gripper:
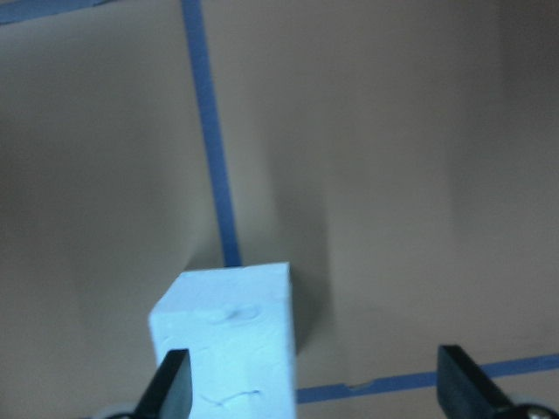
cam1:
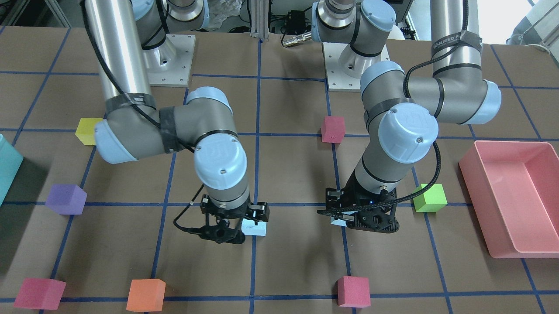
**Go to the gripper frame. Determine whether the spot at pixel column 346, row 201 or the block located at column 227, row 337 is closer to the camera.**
The block located at column 227, row 337

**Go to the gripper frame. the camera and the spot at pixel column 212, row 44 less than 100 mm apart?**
No

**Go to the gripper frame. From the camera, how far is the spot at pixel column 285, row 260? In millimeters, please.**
225 mm

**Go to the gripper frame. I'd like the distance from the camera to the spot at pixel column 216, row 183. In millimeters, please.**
219 mm

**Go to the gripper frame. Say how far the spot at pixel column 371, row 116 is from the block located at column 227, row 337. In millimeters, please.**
130 mm

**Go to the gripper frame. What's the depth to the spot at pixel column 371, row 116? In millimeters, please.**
210 mm

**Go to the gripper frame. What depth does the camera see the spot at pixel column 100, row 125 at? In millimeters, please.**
218 mm

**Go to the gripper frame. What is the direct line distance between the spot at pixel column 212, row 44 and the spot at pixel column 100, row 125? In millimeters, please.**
74 mm

